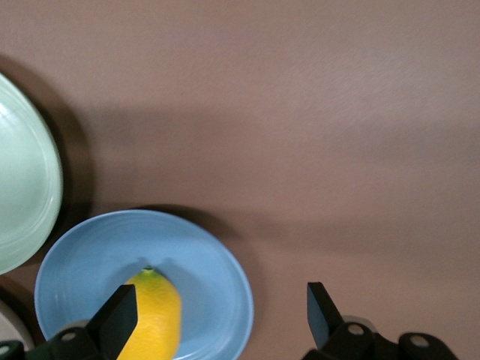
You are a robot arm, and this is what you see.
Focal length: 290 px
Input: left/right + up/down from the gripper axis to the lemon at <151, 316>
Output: It's 6.1 centimetres left and 5.7 centimetres down in the gripper's frame.
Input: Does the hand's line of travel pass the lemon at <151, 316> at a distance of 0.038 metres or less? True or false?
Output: False
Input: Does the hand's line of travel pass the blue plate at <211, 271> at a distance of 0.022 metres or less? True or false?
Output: False
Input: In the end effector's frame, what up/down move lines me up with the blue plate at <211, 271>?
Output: Move 3.8 centimetres down.
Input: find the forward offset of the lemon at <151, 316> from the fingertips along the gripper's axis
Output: Approximately 6.3 centimetres.
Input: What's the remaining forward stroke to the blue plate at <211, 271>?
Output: It's 10.7 centimetres.
